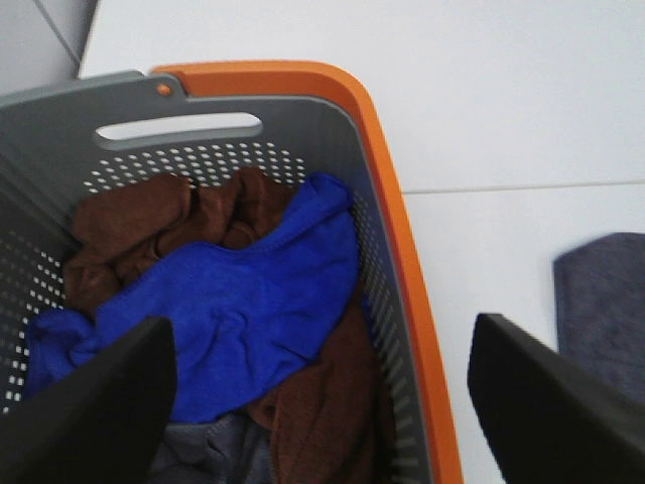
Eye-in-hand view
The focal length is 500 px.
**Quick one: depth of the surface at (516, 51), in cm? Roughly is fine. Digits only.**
57

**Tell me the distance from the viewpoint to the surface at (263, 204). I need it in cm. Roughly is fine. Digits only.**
40

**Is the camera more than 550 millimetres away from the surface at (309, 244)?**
No

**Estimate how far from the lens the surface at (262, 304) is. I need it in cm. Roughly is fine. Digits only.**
37

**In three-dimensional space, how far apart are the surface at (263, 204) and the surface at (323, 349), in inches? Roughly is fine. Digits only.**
5

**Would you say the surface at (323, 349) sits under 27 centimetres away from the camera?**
No

